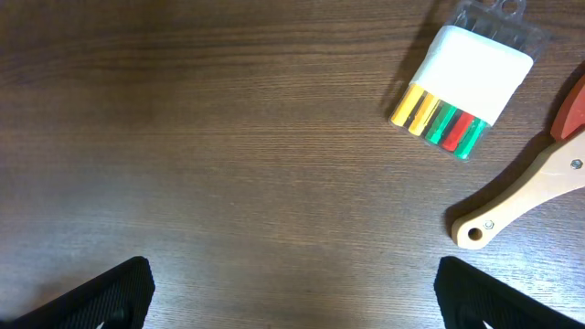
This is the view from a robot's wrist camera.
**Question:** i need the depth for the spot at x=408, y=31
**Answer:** I'd say 258 millimeters.

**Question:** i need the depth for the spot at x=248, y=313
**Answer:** I'd say 311 millimeters.

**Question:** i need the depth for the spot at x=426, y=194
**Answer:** I'd say 264 millimeters.

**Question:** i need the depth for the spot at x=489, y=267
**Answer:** I'd say 257 millimeters.

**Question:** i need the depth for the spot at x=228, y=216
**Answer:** I'd say 308 millimeters.

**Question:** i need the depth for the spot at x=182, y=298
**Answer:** I'd say 328 millimeters.

